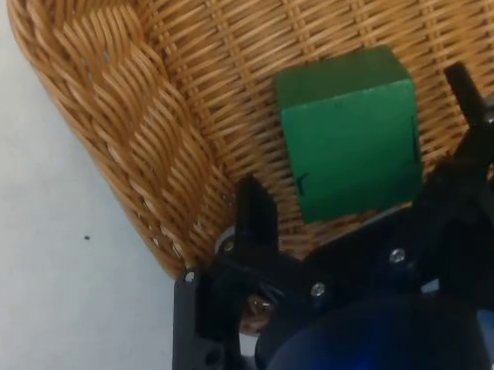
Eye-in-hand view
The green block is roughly 4.9 centimeters across.
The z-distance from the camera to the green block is 22.1 centimeters.
